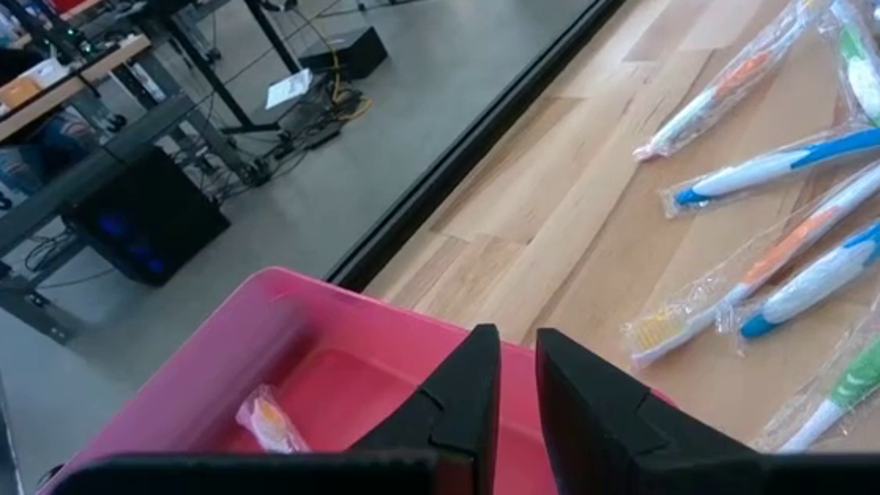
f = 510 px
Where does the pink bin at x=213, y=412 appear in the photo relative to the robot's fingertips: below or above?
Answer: Below
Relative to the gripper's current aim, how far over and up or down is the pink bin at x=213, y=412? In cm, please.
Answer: 15.4 cm to the left / 12.3 cm down
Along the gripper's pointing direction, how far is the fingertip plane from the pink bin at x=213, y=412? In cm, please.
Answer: About 14.0 cm
